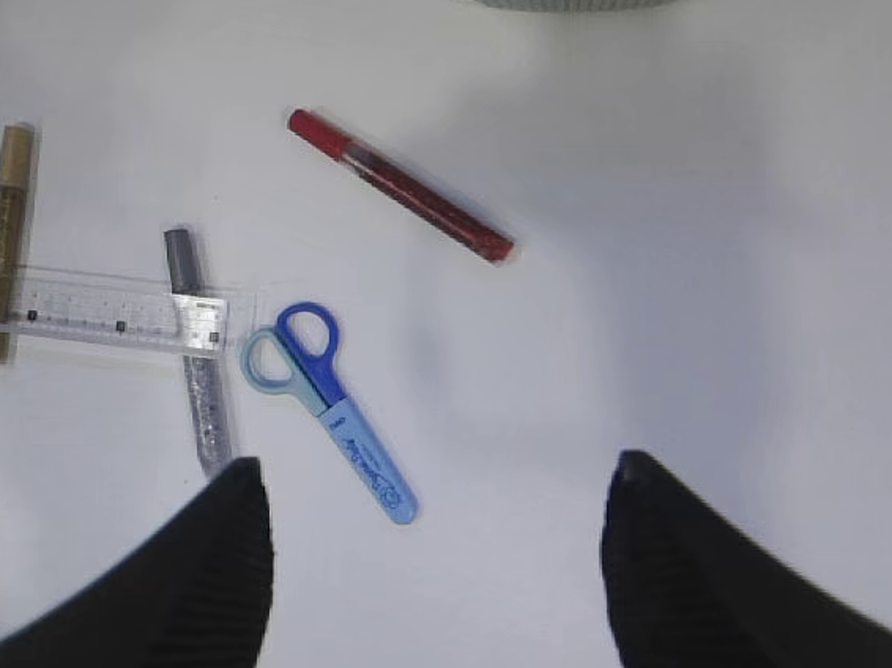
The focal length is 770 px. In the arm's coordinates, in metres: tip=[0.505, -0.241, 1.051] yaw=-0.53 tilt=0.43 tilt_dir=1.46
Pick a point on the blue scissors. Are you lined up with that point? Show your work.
Blue scissors: pixel (328, 413)
Going straight down, the gripper lands at: (518, 345)
Gap right in the image ≈ -0.095 m
Gap up in the image ≈ -0.035 m
Image right, in the arm's axes = (cos(yaw), sin(yaw)) = (cos(-0.53), sin(-0.53)) = (0.863, -0.506)
Image up, in the arm's axes = (-sin(yaw), cos(yaw)) = (0.506, 0.863)
Move = gap right × image right + gap up × image up = -0.095 × (0.863, -0.506) + (-0.035) × (0.506, 0.863) = (-0.100, 0.018) m
Goal = tip + move = (0.505, -0.241) + (-0.100, 0.018) = (0.405, -0.223) m
Distance to move = √((-0.100)² + 0.018²) = 0.102 m
Lined up (within 0.02 m)? 0.102 ≥ 0.02, so no
